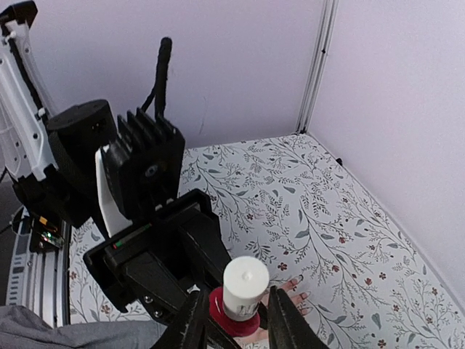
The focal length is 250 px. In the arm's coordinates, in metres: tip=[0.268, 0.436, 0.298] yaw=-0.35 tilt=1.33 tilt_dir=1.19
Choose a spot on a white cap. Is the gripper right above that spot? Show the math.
White cap: pixel (245, 276)
Going straight down, the gripper lands at: (236, 299)
Error right in the image ≈ 0.001 m
Error up in the image ≈ -0.002 m
Image right, in the arm's axes = (cos(yaw), sin(yaw)) = (cos(-0.35), sin(-0.35)) = (0.939, -0.343)
Image up, in the arm's axes = (-sin(yaw), cos(yaw)) = (0.343, 0.939)
Move = error right × image right + error up × image up = 0.001 × (0.939, -0.343) + (-0.002) × (0.343, 0.939) = (0.000, -0.002) m
New position = tip + move = (0.268, 0.436) + (0.000, -0.002) = (0.268, 0.434) m
Distance to move = √(0.000² + (-0.002)²) = 0.002 m
Lined up (within 0.02 m)? 0.002 < 0.02, so yes
